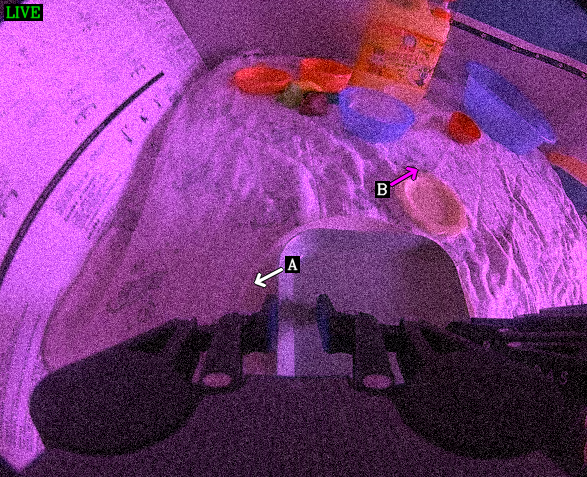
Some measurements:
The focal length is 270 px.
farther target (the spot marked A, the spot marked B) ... spot marked B
